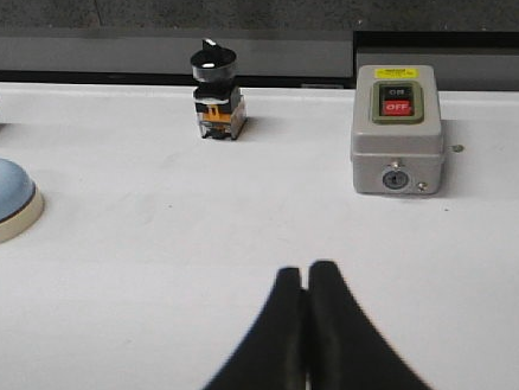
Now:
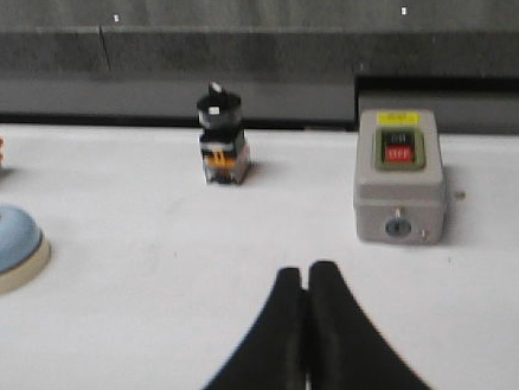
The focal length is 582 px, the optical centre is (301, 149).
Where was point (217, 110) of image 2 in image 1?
[211, 66]
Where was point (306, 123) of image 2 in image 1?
[303, 78]
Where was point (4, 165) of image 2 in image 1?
out of view
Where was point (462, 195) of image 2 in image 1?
[461, 147]
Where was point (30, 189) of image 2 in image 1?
[22, 143]
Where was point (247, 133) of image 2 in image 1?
[242, 88]
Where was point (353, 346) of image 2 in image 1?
on the gripper
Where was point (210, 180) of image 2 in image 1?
[205, 135]
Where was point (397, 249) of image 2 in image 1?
[394, 200]
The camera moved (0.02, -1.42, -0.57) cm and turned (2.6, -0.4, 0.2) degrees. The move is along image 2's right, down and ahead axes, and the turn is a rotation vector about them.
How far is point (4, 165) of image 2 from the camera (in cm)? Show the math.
Same point in image 1: out of view, so can't triangulate
Estimated depth ≈ 51.4 cm
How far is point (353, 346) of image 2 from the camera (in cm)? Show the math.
Same point in image 1: it moves with the camera, so can't triangulate
Estimated depth ≈ 8.1 cm
